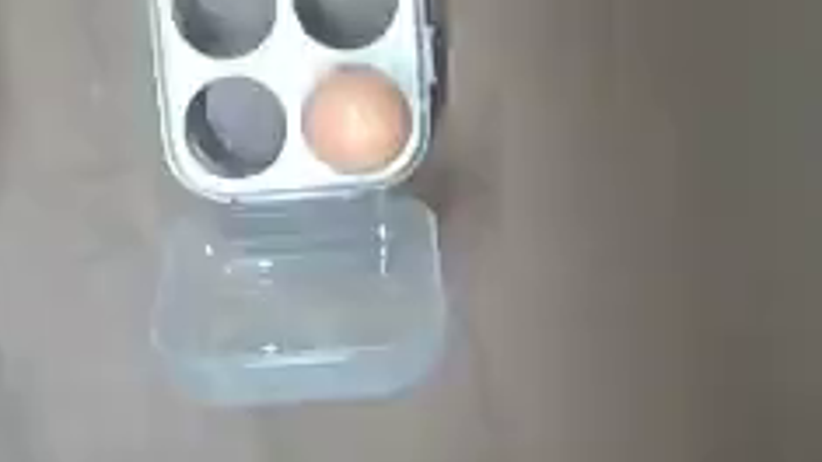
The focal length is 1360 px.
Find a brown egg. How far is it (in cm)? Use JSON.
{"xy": [351, 117], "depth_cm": 50.6}
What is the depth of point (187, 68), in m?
0.520
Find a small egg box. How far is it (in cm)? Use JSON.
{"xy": [260, 12], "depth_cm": 52.7}
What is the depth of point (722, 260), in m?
0.572
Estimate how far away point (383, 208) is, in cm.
53.4
